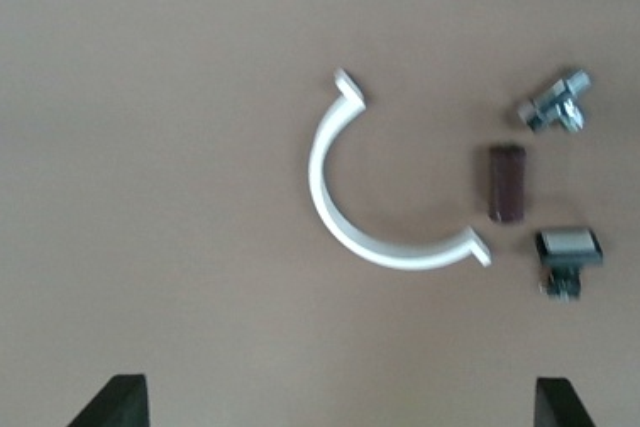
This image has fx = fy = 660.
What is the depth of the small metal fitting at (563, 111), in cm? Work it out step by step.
Physical size ≈ 4.2 cm
Edges: (548, 88), (576, 131)
Apparent size = √((576 − 548)² + (131 − 88)²) = 51 px
Depth = focal length × physical size ÷ apparent size = 660 × 4.2 ÷ 51 = 54.4 cm
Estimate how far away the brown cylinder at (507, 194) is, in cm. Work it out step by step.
Physical size ≈ 6.5 cm
Edges: (507, 144), (507, 222)
Apparent size = 222 − 144 = 78 px
Depth = focal length × physical size ÷ apparent size = 660 × 6.5 ÷ 78 = 55.0 cm
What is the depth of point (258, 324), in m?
0.61
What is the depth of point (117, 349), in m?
0.62
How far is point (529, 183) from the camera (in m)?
0.55
